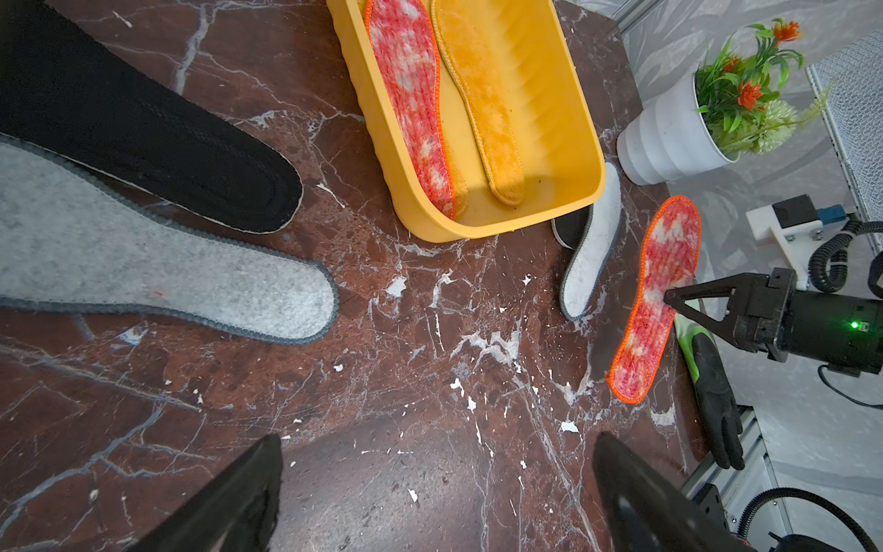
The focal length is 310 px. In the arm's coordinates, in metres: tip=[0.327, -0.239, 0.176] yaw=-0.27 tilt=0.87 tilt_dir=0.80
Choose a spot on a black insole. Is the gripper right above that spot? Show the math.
Black insole: pixel (81, 104)
Where the gripper would land: (333, 400)
Gap right in the picture ~ -0.163 m
Gap up in the picture ~ 0.166 m
Picture right, in the arm's axes = (cos(yaw), sin(yaw)) = (cos(-0.27), sin(-0.27)) = (0.964, -0.267)
Picture up, in the arm's axes = (-sin(yaw), cos(yaw)) = (0.267, 0.964)
Move = gap right * picture right + gap up * picture up = -0.163 * (0.964, -0.267) + 0.166 * (0.267, 0.964) = (-0.113, 0.204) m
Target = tip + move = (0.327, -0.239) + (-0.113, 0.204) = (0.214, -0.035) m
Distance to move = sqrt((-0.113)**2 + 0.204**2) = 0.233 m
Lined up (within 0.02 m)? 0.233 >= 0.02, so no
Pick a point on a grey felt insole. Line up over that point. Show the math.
Grey felt insole: pixel (90, 255)
Where the gripper would land: (333, 400)
Gap right in the picture ~ -0.144 m
Gap up in the picture ~ 0.081 m
Picture right, in the arm's axes = (cos(yaw), sin(yaw)) = (cos(-0.27), sin(-0.27)) = (0.964, -0.267)
Picture up, in the arm's axes = (-sin(yaw), cos(yaw)) = (0.267, 0.964)
Move = gap right * picture right + gap up * picture up = -0.144 * (0.964, -0.267) + 0.081 * (0.267, 0.964) = (-0.117, 0.117) m
Target = tip + move = (0.327, -0.239) + (-0.117, 0.117) = (0.210, -0.122) m
Distance to move = sqrt((-0.117)**2 + 0.117**2) = 0.165 m
Lined up to begin with (within 0.02 m)? 0.165 >= 0.02, so no
